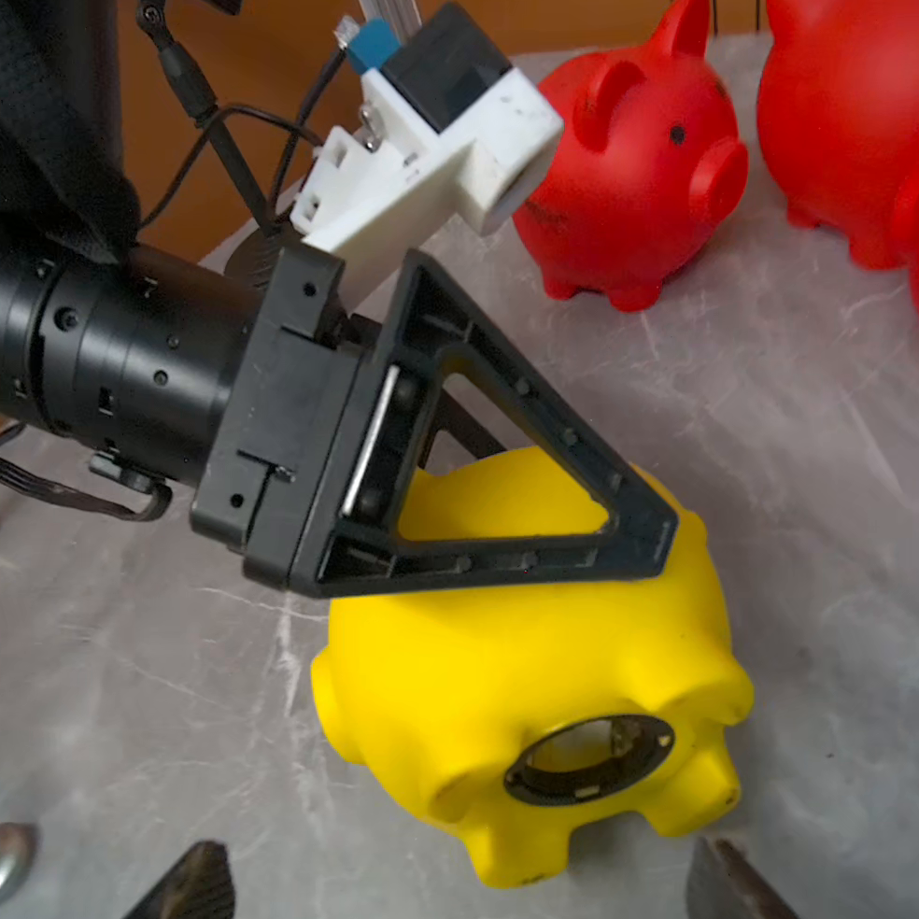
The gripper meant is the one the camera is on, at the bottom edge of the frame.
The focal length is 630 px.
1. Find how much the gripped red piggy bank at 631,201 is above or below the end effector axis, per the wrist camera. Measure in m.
up: 0.080 metres
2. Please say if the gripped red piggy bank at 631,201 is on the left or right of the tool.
right
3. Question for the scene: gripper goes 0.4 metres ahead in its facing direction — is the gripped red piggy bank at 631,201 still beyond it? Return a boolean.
false
